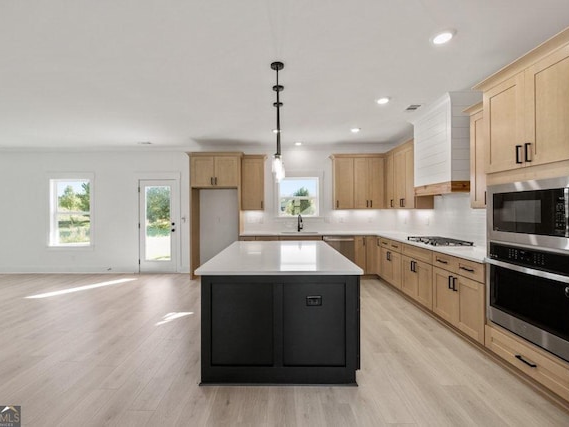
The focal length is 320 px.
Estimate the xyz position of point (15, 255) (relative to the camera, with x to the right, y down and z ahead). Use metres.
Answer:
(-5.70, 0.89, 6.69)

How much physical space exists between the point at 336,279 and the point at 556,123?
1.73 metres

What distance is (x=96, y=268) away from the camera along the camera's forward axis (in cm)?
669

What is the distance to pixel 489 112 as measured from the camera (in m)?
2.78

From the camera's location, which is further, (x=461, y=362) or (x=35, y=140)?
(x=35, y=140)

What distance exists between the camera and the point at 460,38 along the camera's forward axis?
8.36 feet

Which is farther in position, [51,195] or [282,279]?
[51,195]

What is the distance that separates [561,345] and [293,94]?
3198 millimetres

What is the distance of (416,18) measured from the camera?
228 cm

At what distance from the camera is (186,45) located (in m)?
2.59

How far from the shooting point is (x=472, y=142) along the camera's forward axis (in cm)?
345

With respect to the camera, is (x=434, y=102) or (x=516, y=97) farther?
(x=434, y=102)

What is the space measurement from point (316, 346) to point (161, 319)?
2.24 metres

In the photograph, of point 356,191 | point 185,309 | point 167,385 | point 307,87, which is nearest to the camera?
point 167,385

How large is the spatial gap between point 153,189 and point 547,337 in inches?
256

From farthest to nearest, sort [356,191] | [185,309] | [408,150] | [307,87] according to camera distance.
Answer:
[356,191] → [408,150] → [185,309] → [307,87]

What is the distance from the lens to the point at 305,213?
6551 mm

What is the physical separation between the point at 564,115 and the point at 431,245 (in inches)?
81.2

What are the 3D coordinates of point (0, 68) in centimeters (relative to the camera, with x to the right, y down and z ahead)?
(-267, -136, 297)

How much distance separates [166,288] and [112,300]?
0.89m

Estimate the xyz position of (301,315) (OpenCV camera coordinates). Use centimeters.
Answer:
(12, 75, 237)

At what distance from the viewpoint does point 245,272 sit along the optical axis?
2234 mm

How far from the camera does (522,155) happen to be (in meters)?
2.36
